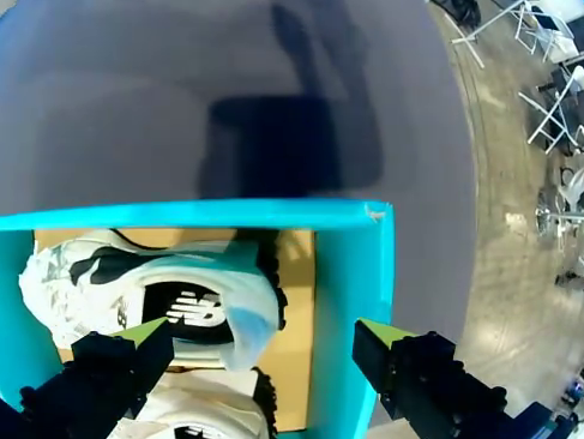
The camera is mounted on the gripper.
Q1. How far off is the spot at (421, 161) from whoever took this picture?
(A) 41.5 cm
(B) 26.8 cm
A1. (B)

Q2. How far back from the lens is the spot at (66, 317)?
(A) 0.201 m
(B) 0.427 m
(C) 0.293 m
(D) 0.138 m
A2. (D)

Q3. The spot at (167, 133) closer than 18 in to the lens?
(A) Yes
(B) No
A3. (A)

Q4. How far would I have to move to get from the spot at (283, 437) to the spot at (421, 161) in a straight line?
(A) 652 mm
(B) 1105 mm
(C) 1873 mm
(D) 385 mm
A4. (D)

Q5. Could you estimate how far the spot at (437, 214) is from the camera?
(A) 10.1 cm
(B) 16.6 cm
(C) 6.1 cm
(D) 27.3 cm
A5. (D)

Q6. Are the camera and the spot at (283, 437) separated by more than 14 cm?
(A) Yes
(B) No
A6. (A)

